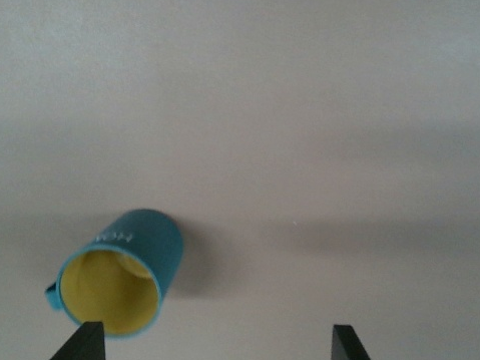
If you want to line up with the cup, is it a left or a right move? -> left
Along the direction of approach, how far does the cup lie ahead of the tips, in cm? -> 20.7 cm
